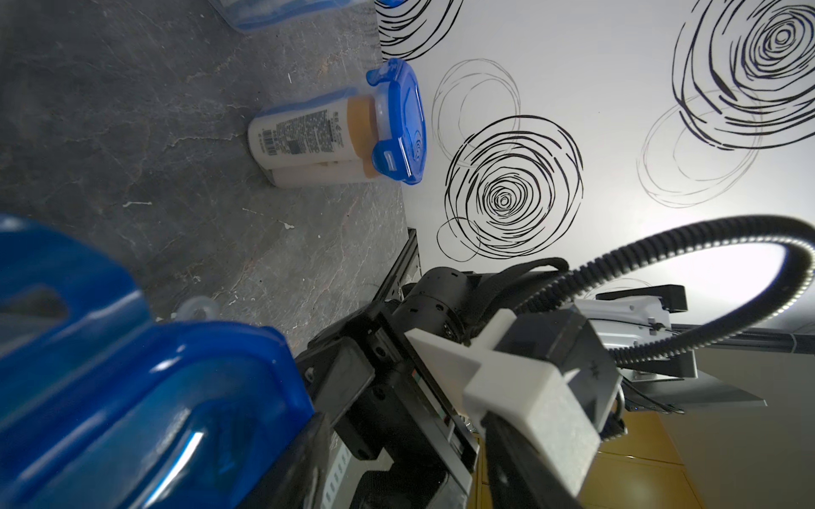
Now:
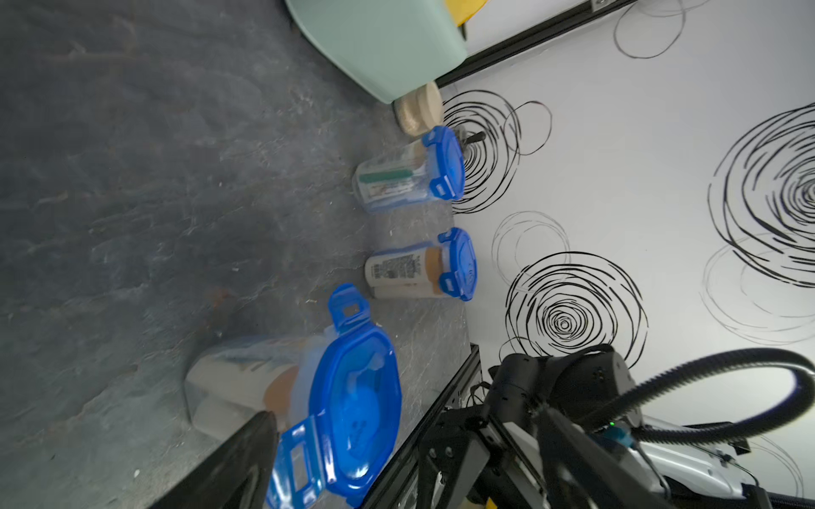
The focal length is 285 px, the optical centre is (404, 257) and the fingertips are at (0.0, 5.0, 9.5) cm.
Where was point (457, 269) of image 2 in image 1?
[402, 133]
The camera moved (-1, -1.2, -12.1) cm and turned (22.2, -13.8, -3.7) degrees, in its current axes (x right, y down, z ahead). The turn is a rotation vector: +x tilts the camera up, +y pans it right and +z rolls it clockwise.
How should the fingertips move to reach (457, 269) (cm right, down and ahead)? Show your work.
Match in image 1: (402, 133)
Lens distortion: small, but non-square pixels can throw off triangulation
Estimated depth ~ 33.8 cm
Right of the camera = (x - centre x) * depth / focal length = (457 - 404) * 33.8 / 285 = 6.3 cm
Down from the camera = (y - centre y) * depth / focal length = (269 - 257) * 33.8 / 285 = 1.4 cm
From the fingertips = (right, down, depth) - fingertips = (6.3, 1.4, 33.8) - (0.0, 5.0, 9.5) = (6.3, -3.6, 24.3) cm
Between the fingers? no
